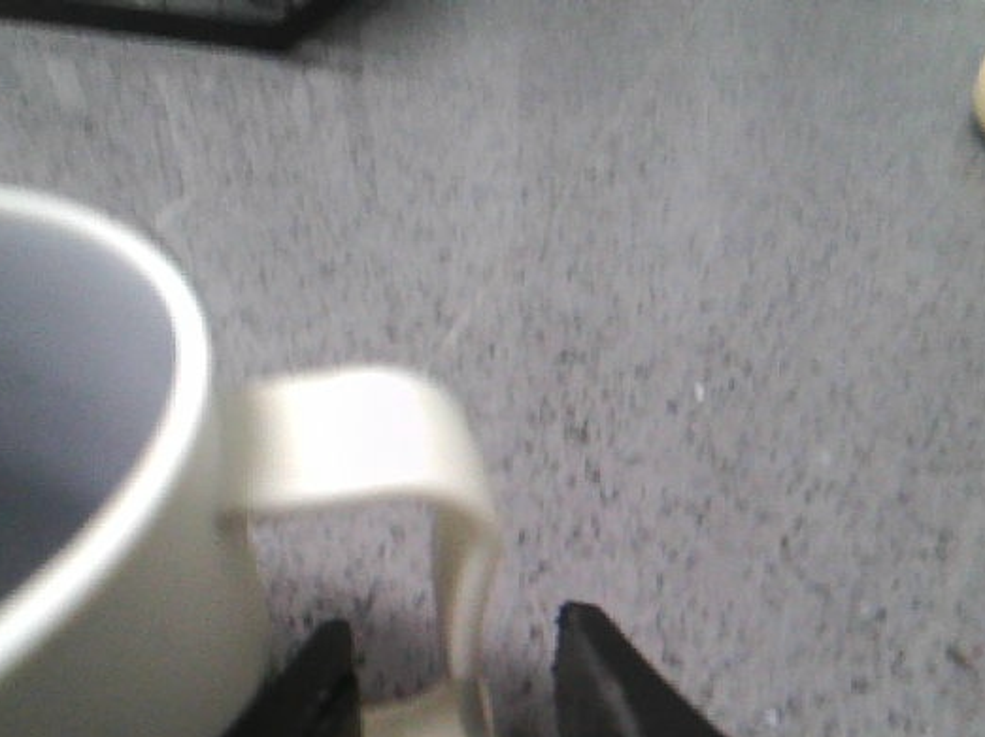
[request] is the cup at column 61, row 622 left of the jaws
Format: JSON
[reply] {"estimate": true}
